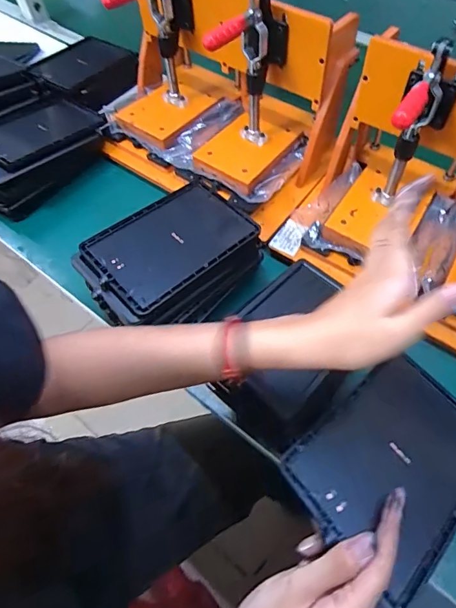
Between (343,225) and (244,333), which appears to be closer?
(244,333)

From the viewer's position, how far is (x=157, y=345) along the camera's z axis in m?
0.349

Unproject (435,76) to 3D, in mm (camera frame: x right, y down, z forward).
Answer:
(205, -225, 342)

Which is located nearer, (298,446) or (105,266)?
(298,446)

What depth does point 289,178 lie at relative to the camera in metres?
0.589

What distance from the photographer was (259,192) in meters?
0.556

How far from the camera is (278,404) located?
0.409 m

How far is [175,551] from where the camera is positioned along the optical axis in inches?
24.10

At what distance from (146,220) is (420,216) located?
34.9 cm

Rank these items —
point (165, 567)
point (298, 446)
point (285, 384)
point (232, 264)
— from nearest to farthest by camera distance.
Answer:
point (298, 446), point (285, 384), point (232, 264), point (165, 567)

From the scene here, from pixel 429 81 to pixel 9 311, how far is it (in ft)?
1.408

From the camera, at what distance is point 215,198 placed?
1.628 feet

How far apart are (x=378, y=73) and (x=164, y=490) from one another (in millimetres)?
581

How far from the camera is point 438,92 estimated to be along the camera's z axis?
36.0 centimetres

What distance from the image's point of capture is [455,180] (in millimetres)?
523

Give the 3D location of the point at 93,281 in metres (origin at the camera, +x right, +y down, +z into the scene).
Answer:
(-0.133, -0.030, 0.438)

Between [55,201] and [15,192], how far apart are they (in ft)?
0.195

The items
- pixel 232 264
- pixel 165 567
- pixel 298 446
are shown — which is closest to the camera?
pixel 298 446

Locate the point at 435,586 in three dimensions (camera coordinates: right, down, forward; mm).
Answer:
(178, 230, 381)

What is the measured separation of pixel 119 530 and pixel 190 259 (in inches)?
12.18

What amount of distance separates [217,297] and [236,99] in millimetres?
387

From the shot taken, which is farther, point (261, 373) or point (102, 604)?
point (102, 604)

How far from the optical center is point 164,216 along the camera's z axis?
1.587 feet
